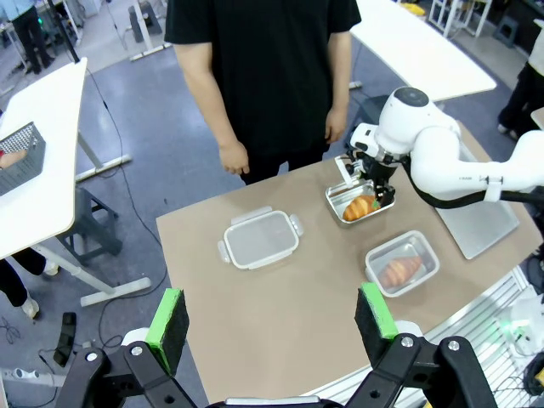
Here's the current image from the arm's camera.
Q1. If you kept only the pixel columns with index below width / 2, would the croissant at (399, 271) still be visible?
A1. No

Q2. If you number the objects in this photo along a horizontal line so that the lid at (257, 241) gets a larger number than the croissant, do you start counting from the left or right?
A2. Right

